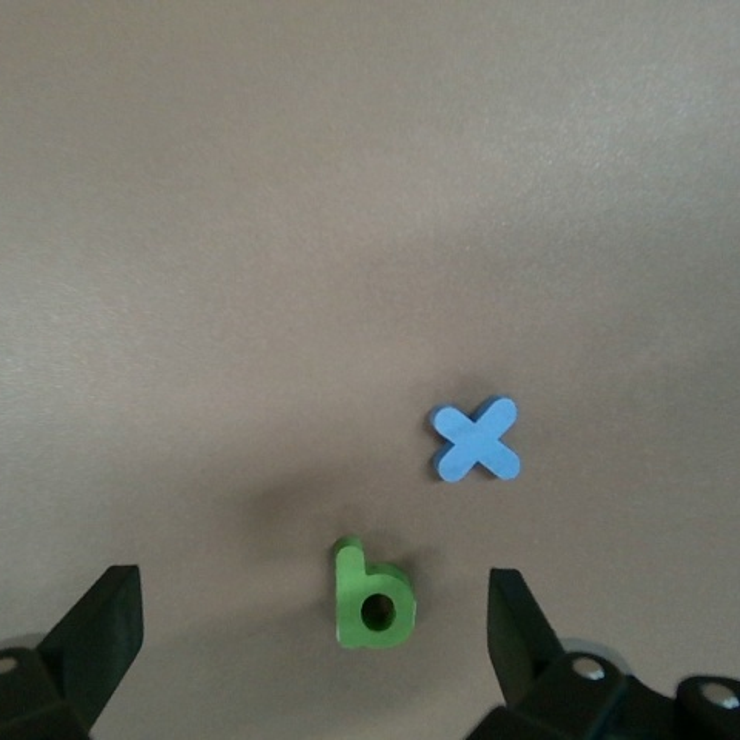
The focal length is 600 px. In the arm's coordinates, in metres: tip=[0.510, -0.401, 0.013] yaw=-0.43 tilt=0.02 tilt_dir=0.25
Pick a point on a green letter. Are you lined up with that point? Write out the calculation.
Green letter: pixel (373, 592)
Going straight down, the gripper lands at: (317, 574)
Gap right in the image ≈ 0.017 m
Gap up in the image ≈ -0.003 m
Image right, in the arm's axes = (cos(yaw), sin(yaw)) = (cos(-0.43), sin(-0.43)) = (0.909, -0.417)
Image up, in the arm's axes = (-sin(yaw), cos(yaw)) = (0.417, 0.909)
Move = gap right · image right + gap up · image up = 0.017 · (0.909, -0.417) + (-0.003) · (0.417, 0.909) = (0.014, -0.010) m
Goal = tip + move = (0.510, -0.401) + (0.014, -0.010) = (0.524, -0.411) m
Distance to move = √(0.014² + (-0.010)²) = 0.017 m
Lined up (within 0.02 m)? 0.017 < 0.02, so yes
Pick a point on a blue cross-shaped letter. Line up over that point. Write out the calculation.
Blue cross-shaped letter: pixel (478, 441)
Going straight down, the gripper lands at: (317, 574)
Gap right in the image ≈ 0.048 m
Gap up in the image ≈ 0.041 m
Image right, in the arm's axes = (cos(yaw), sin(yaw)) = (cos(-0.43), sin(-0.43)) = (0.909, -0.417)
Image up, in the arm's axes = (-sin(yaw), cos(yaw)) = (0.417, 0.909)
Move = gap right · image right + gap up · image up = 0.048 · (0.909, -0.417) + 0.041 · (0.417, 0.909) = (0.061, 0.017) m
Goal = tip + move = (0.510, -0.401) + (0.061, 0.017) = (0.571, -0.384) m
Distance to move = √(0.061² + 0.017²) = 0.063 m
Lined up before moving (within 0.02 m)? 0.063 ≥ 0.02, so no
